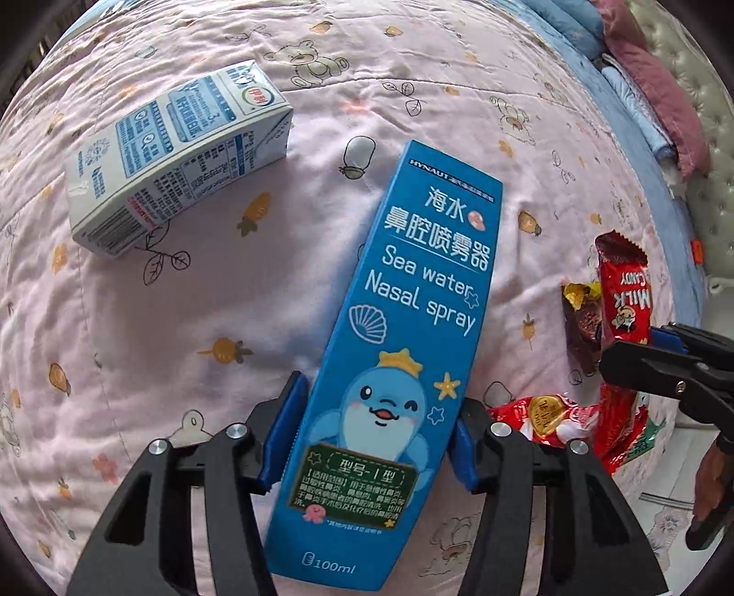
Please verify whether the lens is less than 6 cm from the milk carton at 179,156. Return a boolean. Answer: False
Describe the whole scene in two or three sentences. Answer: A black gripper with blue pads is at a blue box of sea water nasal spray above a pale pink bedspread printed with bears, carrots and leaves. A white and blue carton lies to the left, and several wrapped candies are on the right near another black gripper. Pillows and a tufted cream headboard can be seen in the upper right corner.
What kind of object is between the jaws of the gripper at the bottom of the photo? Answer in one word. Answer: Box
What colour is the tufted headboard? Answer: Cream
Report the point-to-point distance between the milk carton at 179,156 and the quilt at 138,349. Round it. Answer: Estimated: 9 cm.
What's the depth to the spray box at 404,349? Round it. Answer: It's roughly 8 cm from the lens.
